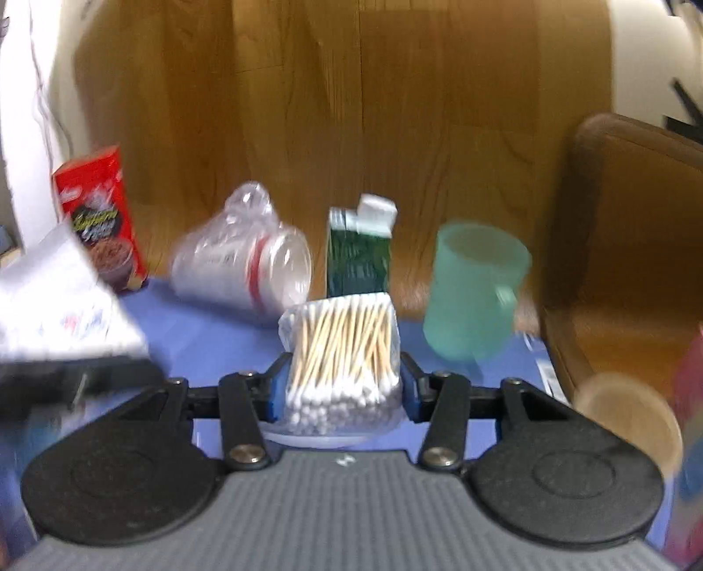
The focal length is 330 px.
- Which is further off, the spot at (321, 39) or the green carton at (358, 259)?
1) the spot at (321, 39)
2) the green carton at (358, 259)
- 1) the spot at (321, 39)
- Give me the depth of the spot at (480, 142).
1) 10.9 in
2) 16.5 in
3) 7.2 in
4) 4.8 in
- 1) 10.9 in
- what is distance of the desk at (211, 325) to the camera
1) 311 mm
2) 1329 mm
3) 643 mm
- 1) 311 mm
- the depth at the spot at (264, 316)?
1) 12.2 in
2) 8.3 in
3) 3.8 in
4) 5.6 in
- 1) 12.2 in
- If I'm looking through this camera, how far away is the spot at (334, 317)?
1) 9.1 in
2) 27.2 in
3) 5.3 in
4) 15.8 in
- 3) 5.3 in
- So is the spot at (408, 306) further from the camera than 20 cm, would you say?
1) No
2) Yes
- 2) Yes
